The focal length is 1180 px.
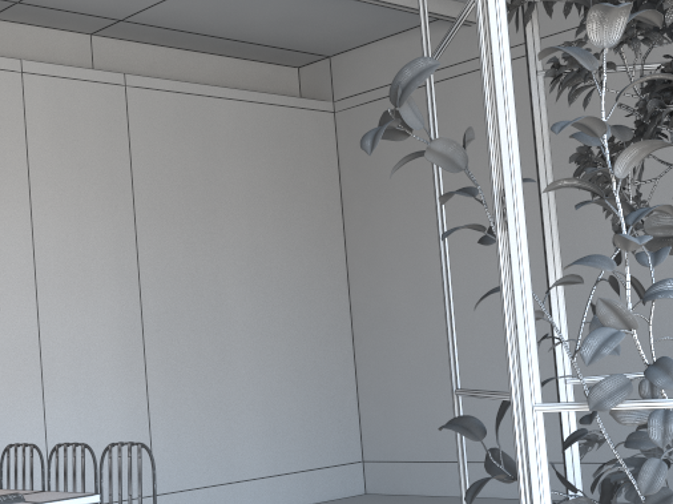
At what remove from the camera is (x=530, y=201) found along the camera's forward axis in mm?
10132

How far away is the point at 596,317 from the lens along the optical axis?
9.35ft

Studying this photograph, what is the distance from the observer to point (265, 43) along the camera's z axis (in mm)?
11121

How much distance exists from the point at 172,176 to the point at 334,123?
7.15ft

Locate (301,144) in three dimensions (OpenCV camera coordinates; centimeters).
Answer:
(-34, -103, 1139)

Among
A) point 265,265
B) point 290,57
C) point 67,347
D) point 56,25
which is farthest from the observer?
point 290,57

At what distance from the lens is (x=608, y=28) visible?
273 cm

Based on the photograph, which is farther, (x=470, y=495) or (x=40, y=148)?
(x=40, y=148)

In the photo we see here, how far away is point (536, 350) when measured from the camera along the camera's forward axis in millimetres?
3054

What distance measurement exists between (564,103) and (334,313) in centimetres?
304

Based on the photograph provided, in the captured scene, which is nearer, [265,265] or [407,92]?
[407,92]

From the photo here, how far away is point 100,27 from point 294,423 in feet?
13.0

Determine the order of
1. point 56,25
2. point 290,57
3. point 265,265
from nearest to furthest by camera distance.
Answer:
point 56,25 < point 265,265 < point 290,57

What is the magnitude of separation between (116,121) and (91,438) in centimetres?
264

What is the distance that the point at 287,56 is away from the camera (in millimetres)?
11669

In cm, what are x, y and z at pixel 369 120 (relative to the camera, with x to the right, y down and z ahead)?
(31, -127, 1144)

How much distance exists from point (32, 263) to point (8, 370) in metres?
0.86

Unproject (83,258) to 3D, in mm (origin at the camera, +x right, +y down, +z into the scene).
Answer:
(-2045, 54, 9437)

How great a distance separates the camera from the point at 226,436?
33.7ft

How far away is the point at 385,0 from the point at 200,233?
8.35 ft

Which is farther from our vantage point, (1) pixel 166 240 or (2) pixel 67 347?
(1) pixel 166 240

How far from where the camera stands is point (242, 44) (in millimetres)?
11094

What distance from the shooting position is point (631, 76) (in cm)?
374
